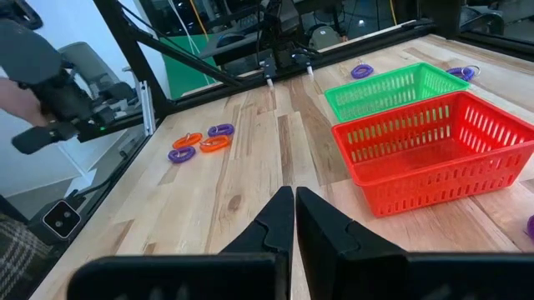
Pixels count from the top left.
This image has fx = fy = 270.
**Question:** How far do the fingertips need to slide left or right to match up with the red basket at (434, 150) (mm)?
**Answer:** Right 186 millimeters

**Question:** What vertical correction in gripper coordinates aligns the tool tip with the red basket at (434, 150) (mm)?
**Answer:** Down 56 millimeters

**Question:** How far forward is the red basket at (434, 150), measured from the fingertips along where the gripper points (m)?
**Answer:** About 0.204 meters

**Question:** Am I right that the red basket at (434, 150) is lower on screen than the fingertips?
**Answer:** No

